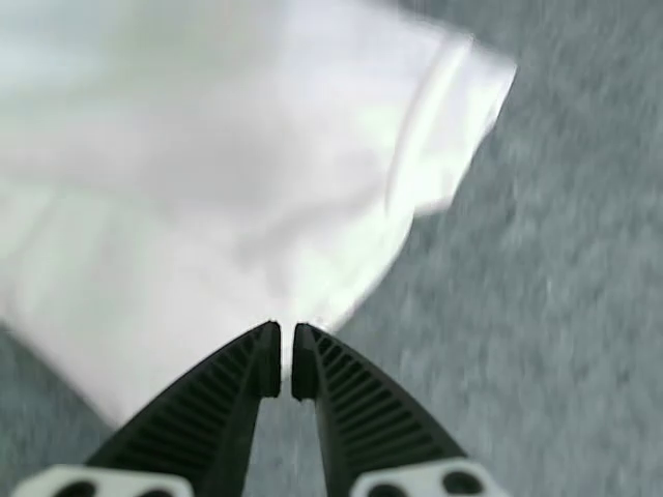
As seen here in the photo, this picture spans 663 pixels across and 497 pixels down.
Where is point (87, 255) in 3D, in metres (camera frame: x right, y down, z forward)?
(-0.101, 0.005, 0.201)

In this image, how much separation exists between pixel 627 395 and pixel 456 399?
7.2cm

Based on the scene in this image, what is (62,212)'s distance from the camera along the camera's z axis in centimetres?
20.2

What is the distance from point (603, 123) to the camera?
0.202 meters

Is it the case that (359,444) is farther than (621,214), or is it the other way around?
(621,214)

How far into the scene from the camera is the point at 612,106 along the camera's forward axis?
0.664 ft

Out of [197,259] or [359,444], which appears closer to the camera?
[359,444]

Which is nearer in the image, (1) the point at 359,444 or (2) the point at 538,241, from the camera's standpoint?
(1) the point at 359,444

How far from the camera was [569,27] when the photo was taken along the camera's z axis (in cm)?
20.4

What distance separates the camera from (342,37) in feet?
0.667

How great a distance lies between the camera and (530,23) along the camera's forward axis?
20.4 cm

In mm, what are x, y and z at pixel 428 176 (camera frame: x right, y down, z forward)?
(44, -29, 202)

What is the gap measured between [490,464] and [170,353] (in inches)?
5.57

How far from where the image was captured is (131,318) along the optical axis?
199 millimetres

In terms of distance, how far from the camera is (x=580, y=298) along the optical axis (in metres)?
0.199

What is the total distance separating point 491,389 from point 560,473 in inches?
1.77

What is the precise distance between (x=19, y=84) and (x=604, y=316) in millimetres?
272

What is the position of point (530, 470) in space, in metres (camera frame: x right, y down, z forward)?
(0.085, 0.094, 0.197)

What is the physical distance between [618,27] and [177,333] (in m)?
0.231

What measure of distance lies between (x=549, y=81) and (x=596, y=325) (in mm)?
106

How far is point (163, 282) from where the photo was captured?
0.200 m
